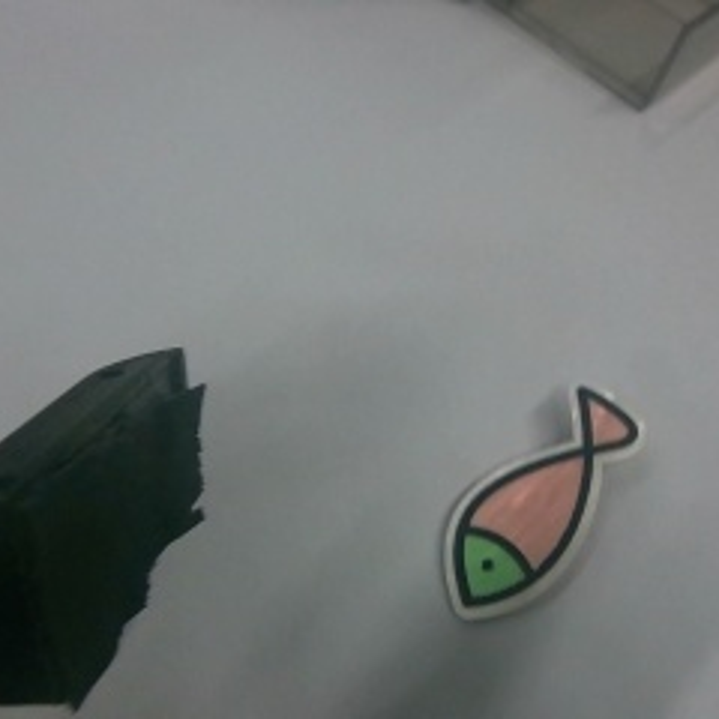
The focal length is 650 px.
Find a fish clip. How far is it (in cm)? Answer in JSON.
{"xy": [522, 513], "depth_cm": 13.6}
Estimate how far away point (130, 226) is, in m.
0.170
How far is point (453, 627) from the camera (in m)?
0.129
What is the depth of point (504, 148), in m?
0.202
